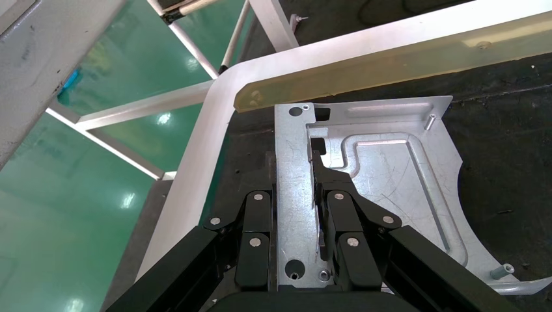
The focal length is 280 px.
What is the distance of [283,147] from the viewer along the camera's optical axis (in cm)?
15.8

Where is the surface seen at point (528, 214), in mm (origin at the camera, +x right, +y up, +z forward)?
(134, -29, 150)

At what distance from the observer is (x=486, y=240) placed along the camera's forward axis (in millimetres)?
152

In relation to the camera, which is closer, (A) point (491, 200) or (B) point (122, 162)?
(A) point (491, 200)

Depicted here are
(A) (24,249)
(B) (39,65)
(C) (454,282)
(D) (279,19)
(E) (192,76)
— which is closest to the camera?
(C) (454,282)

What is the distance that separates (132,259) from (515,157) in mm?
980

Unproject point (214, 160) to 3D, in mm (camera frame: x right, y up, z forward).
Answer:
(-74, -1, 336)

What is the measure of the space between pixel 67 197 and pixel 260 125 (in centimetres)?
77.6

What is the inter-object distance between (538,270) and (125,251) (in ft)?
3.333

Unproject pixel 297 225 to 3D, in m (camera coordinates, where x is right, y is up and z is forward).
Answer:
(0.009, -0.029, 0.127)

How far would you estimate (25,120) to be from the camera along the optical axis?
0.127 meters

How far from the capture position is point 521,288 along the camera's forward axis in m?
0.131

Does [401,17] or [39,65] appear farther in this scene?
[401,17]

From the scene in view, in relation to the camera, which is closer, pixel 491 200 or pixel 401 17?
pixel 491 200

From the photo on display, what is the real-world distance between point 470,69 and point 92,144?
92.5 cm

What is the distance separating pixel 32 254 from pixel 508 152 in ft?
3.195

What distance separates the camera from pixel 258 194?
123 mm

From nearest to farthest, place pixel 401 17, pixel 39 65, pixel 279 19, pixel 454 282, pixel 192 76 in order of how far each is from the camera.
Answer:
pixel 454 282 → pixel 39 65 → pixel 279 19 → pixel 401 17 → pixel 192 76

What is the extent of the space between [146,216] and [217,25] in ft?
2.713

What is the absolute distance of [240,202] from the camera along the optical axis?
0.119m

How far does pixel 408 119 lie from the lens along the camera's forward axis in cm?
20.1

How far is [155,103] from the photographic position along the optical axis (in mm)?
619

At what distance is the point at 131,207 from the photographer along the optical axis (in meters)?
0.928
